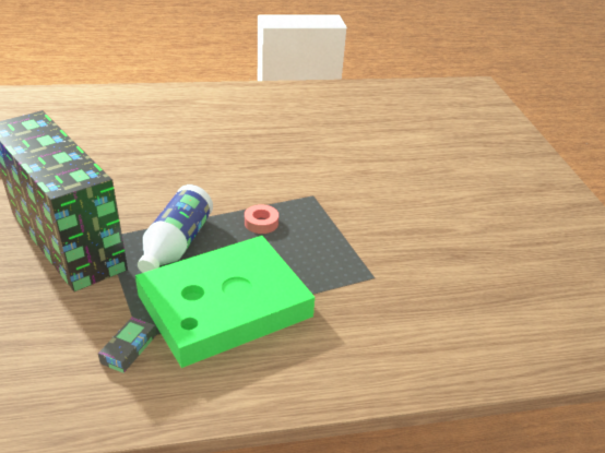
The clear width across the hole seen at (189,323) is 25 millimetres.
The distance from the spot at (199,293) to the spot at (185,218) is 146 millimetres.
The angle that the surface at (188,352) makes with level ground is 89°.
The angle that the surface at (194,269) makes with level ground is 0°.
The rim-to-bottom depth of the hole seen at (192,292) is 16 millimetres.
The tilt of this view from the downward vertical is 53°.
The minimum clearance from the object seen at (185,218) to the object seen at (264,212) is 55 millimetres.
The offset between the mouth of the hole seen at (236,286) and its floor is 4 millimetres.
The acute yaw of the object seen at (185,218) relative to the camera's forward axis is 14°.
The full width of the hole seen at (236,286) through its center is 45 millimetres.
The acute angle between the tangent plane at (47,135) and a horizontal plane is 0°.
